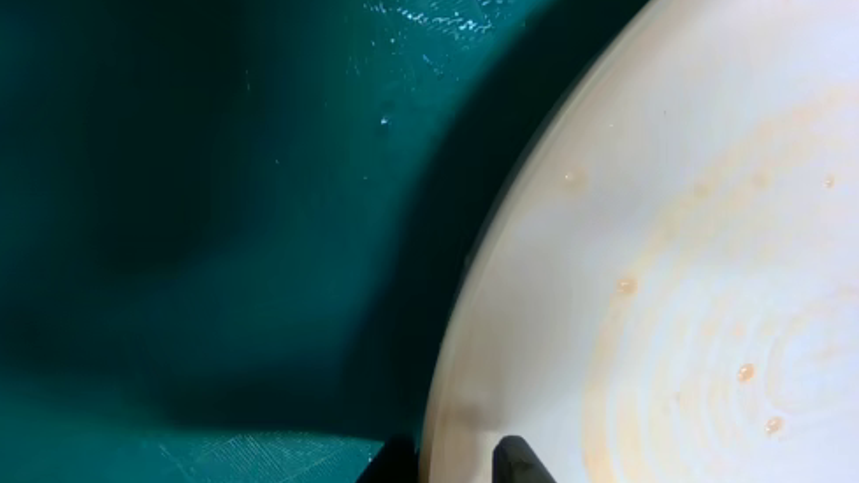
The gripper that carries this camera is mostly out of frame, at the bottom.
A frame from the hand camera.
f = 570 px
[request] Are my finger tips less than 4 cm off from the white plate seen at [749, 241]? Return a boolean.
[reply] false
